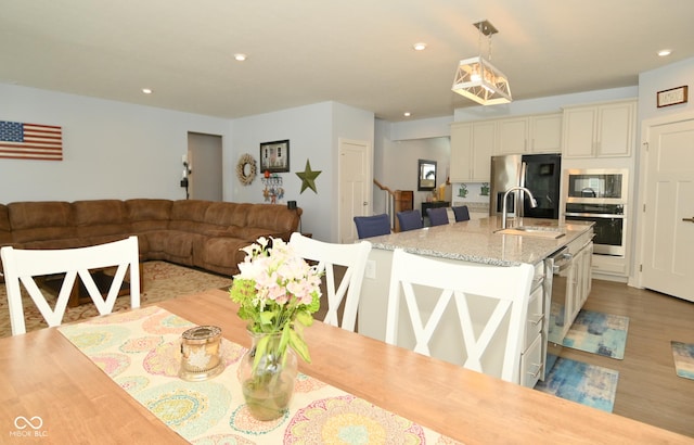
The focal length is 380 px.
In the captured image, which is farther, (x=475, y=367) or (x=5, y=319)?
(x=5, y=319)

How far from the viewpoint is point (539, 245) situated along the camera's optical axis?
7.65ft

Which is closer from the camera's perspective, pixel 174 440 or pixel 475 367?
pixel 174 440

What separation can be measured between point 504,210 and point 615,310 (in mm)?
1612

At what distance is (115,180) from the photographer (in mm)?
6234

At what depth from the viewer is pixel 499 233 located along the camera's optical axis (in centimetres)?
303

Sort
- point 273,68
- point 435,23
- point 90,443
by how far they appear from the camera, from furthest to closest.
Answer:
point 273,68 → point 435,23 → point 90,443

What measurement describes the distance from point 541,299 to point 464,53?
281 centimetres

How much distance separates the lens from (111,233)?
18.7 ft

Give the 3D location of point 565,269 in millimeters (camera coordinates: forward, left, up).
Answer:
(2400, -1373, -296)

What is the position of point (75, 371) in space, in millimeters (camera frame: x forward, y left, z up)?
(953, 678, -372)

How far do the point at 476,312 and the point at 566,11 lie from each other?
8.38ft

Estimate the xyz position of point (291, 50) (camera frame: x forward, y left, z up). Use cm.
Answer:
(380, 56, 171)

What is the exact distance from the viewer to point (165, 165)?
682 cm

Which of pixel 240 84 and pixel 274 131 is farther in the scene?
pixel 274 131

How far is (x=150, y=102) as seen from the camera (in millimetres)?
6254

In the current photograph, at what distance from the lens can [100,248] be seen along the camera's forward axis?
1.55 meters

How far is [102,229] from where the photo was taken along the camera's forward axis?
18.7 feet

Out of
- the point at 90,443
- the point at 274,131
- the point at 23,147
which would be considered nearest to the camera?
the point at 90,443

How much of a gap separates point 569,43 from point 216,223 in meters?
5.21

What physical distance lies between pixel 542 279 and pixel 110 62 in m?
4.74

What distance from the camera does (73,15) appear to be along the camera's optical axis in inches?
120

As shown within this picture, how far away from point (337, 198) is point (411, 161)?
3.13m
